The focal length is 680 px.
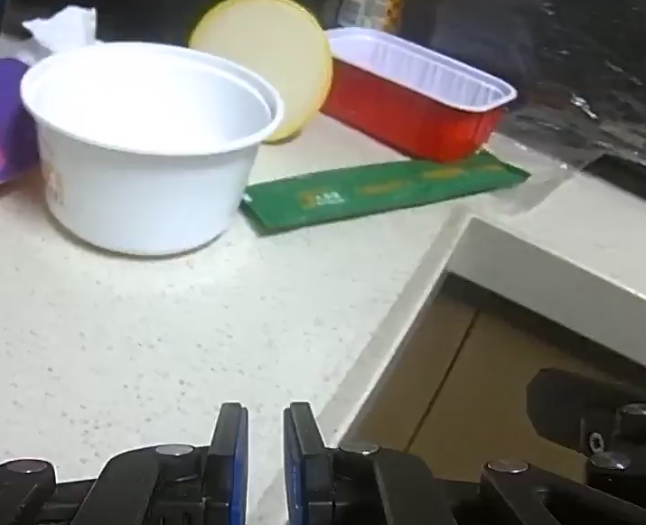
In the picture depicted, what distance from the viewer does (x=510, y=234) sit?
0.462 meters

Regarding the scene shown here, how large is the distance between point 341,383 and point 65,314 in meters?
0.137

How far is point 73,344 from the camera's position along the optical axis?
11.47 inches

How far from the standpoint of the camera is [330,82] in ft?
1.568

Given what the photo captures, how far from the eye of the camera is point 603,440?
0.127 m

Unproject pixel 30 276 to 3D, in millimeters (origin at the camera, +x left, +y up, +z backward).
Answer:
(149, -8, -317)

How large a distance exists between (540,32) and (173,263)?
37.3 cm

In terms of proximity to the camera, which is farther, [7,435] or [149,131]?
[149,131]

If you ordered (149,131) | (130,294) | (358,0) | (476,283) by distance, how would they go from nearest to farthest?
(130,294) → (149,131) → (476,283) → (358,0)

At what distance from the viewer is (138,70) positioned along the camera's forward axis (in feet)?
1.284

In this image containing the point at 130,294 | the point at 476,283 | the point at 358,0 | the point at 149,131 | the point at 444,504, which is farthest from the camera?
the point at 358,0

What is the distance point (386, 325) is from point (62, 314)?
0.549 ft

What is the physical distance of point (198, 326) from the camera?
321mm

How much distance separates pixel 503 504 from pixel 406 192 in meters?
0.377

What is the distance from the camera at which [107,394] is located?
0.274 m

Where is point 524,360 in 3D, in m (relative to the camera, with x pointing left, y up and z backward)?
(-0.163, -0.078, -0.516)

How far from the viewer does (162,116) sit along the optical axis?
0.399 metres

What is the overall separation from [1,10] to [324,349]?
1.069ft

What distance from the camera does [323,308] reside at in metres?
0.354

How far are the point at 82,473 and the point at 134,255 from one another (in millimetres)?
141

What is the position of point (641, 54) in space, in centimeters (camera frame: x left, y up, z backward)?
(-26.8, 16.9, -49.1)

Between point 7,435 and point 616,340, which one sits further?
point 616,340

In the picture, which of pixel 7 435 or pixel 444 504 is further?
pixel 7 435
